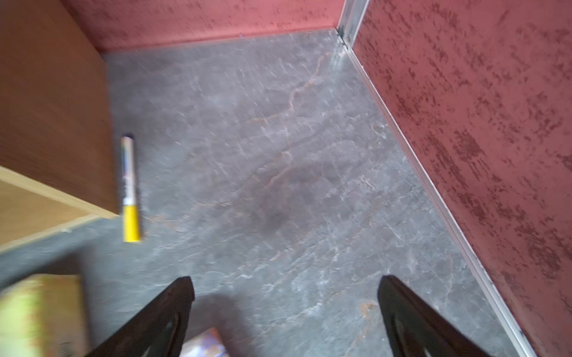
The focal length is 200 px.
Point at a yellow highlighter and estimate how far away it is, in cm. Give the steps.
Pixel: (130, 202)
Edge pixels: (127, 134), (132, 242)
Size in pixels = √((132 - 127)² + (242 - 134)²) = 108 px
Physical size ≈ 13.7 cm
Distance from the camera = focal length · physical size / size in pixels = 200 · 13.7 / 108 = 25.4 cm
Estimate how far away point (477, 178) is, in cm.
27.6
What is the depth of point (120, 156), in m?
0.266
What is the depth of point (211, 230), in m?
0.239
